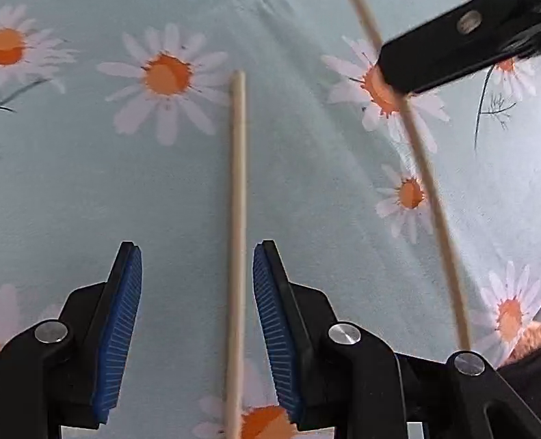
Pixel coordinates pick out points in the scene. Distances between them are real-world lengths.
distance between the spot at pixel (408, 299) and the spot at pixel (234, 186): 0.091 m
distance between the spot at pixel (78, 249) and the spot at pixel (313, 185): 0.095 m
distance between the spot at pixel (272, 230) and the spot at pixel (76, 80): 0.099 m
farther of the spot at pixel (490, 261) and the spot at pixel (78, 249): The spot at pixel (490, 261)
